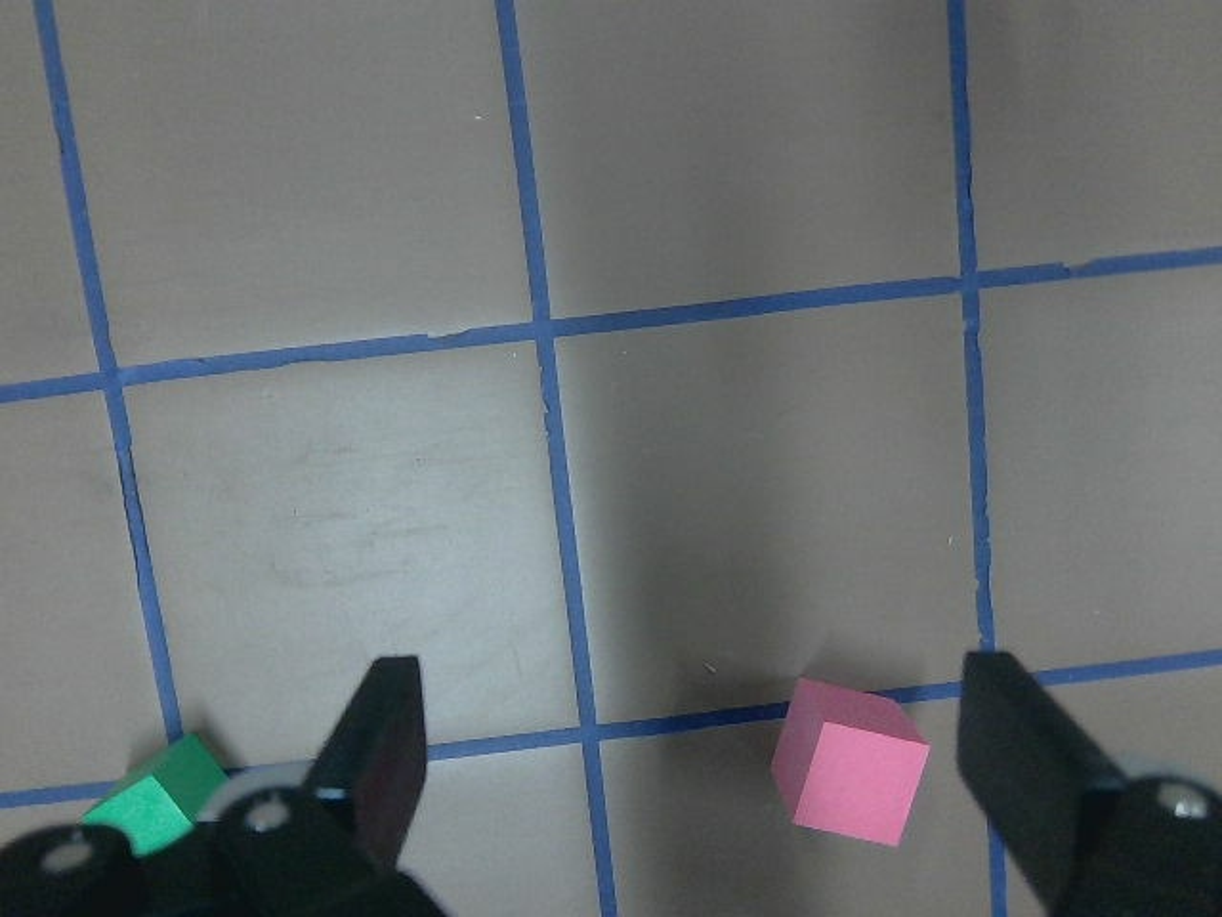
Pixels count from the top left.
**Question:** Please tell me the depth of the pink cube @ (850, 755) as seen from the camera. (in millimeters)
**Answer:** Roughly 473 millimeters

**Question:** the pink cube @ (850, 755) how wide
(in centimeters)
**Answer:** Roughly 7.9 centimeters

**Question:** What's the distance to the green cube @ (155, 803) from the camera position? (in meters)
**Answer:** Roughly 0.472 meters

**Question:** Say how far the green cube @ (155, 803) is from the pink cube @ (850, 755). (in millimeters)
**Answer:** Roughly 369 millimeters

